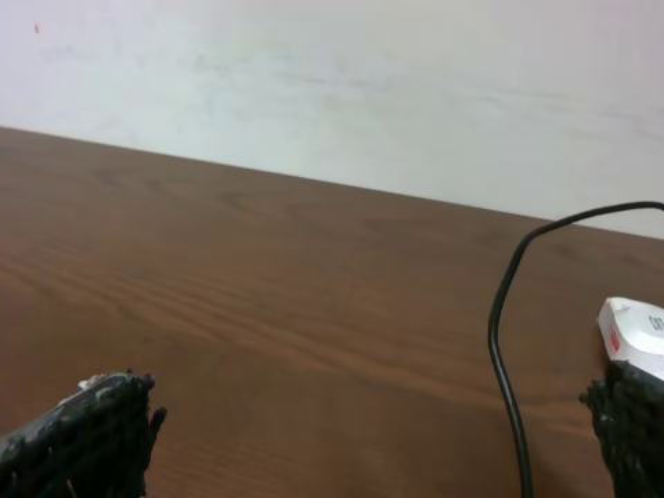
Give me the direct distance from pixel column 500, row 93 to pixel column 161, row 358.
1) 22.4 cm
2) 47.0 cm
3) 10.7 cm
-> 2) 47.0 cm
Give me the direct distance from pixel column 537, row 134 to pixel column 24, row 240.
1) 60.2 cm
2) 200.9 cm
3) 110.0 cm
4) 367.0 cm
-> 1) 60.2 cm
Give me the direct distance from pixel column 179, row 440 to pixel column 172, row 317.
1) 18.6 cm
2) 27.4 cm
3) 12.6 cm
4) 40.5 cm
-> 3) 12.6 cm
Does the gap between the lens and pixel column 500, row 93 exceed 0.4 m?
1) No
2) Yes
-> 2) Yes
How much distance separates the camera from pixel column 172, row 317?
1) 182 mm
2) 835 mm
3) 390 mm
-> 3) 390 mm
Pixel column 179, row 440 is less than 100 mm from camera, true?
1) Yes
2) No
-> 2) No
